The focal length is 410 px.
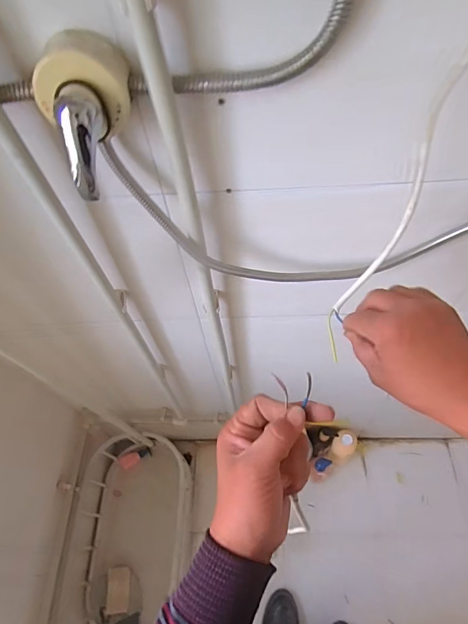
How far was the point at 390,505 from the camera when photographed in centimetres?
136.4

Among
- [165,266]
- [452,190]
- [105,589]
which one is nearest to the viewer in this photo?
[452,190]

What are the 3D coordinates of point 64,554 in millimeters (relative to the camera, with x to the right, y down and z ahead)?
(-443, 636, 1063)

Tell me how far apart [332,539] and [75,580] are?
79.9cm

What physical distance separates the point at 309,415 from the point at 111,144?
1.084 ft

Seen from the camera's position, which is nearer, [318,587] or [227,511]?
[227,511]

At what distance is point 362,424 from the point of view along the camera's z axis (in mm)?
1401

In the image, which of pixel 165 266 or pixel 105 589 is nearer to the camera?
pixel 165 266

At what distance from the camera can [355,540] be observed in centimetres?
132.3

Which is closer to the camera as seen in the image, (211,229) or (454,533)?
(211,229)

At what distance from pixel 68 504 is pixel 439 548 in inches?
44.19

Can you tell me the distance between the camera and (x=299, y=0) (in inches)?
13.20

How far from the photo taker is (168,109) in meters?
0.36

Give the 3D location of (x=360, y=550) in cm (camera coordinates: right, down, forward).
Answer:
(40.9, 76.8, 130.8)

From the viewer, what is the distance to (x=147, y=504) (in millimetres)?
1398

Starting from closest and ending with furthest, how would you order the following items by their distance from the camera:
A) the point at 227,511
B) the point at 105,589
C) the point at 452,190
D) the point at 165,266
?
the point at 227,511 < the point at 452,190 < the point at 165,266 < the point at 105,589

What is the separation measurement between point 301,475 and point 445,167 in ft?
1.21

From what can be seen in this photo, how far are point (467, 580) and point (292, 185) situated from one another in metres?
1.32

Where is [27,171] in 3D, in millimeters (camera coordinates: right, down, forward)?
(-211, -144, 414)

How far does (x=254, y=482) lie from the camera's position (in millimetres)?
320

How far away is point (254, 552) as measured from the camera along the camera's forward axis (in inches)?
12.84

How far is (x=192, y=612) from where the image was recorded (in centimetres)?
31.4

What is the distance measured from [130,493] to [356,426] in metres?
0.81
